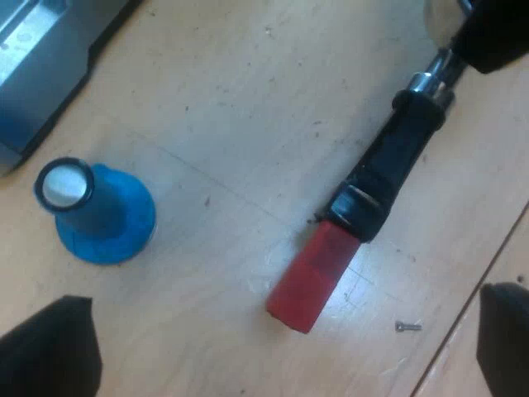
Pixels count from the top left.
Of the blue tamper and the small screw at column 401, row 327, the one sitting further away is the small screw.
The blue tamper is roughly 5 cm across.
